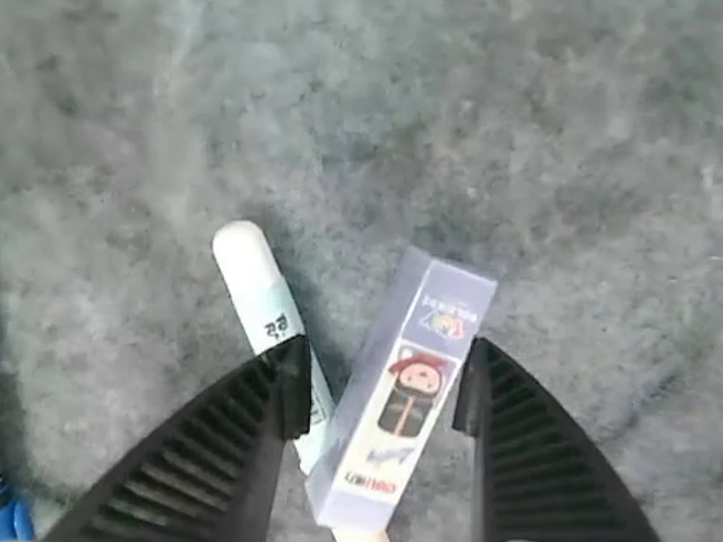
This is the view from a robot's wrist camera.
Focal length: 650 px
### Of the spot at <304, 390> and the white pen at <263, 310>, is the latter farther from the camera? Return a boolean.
True

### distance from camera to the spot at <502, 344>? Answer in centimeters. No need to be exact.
About 15 cm.

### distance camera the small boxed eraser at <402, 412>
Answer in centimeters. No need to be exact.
About 14 cm.

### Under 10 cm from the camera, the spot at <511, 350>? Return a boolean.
False

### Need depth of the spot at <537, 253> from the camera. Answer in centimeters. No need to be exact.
About 14 cm.

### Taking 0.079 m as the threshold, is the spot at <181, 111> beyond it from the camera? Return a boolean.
True

